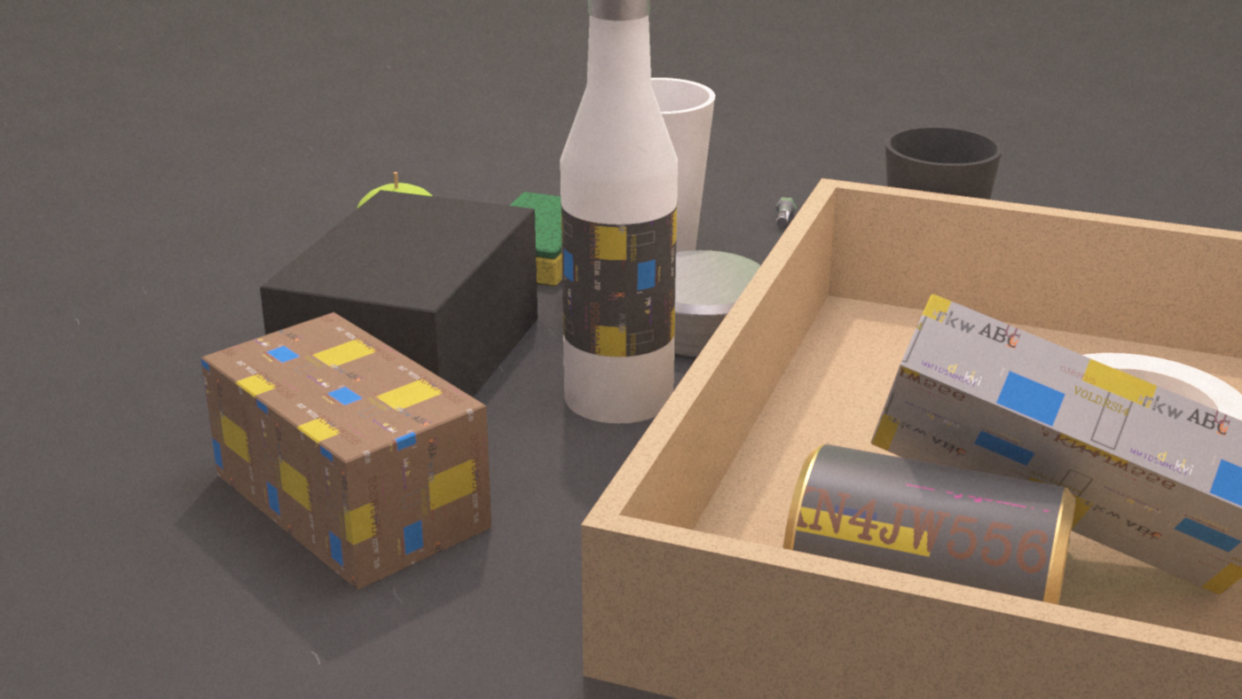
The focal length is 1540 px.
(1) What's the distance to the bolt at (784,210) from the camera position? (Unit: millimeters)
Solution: about 1061 mm
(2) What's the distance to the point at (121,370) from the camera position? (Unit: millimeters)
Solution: about 874 mm
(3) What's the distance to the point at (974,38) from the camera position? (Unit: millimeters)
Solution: about 1473 mm
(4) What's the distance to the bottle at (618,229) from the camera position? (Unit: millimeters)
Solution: about 770 mm
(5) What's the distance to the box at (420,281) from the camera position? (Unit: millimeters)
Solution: about 808 mm
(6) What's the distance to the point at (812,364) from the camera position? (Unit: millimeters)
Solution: about 875 mm
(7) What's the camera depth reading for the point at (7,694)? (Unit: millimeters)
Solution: about 626 mm
